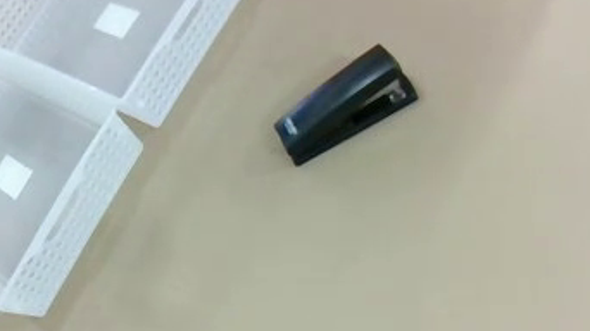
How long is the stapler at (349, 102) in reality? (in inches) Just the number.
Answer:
4.3
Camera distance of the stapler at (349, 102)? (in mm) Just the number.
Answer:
481
